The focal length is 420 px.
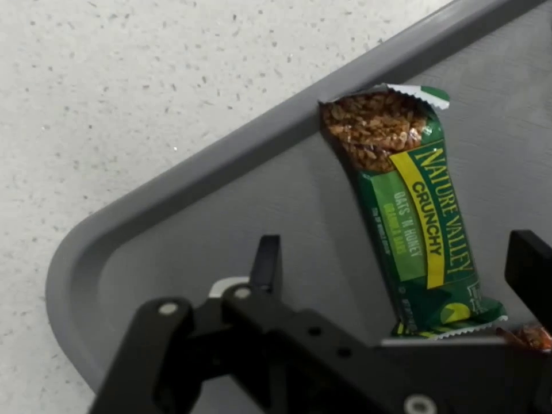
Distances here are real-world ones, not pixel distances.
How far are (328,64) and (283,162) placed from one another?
2.05 inches

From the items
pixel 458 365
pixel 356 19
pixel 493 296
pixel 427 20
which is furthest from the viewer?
pixel 493 296

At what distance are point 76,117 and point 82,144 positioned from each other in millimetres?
14

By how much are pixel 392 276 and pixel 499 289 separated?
0.210ft

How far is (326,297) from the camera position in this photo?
224 millimetres

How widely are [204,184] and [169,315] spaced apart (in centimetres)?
10.9

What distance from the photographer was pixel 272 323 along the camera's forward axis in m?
0.097

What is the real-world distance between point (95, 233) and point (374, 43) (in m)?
0.163

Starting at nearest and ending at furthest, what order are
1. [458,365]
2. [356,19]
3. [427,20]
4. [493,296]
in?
[458,365] → [427,20] → [356,19] → [493,296]

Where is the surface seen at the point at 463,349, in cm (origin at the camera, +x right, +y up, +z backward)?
(4.2, -3.2, -9.1)

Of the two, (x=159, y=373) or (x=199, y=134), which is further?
(x=199, y=134)

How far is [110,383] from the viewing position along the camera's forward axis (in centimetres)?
8.4

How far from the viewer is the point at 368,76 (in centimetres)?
18.0

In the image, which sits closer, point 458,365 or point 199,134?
point 458,365

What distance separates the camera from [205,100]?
210 mm

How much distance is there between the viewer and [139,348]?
0.310 feet

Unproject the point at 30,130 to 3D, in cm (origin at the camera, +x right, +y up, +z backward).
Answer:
(-12.3, 3.9, -22.5)

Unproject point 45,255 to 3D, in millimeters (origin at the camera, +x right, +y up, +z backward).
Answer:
(-124, -26, -240)

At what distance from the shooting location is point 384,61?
0.178 metres

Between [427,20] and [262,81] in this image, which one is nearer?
[427,20]

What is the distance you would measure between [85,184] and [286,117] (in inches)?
4.48

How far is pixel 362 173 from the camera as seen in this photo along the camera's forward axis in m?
0.186

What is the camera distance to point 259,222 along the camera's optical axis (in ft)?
0.719
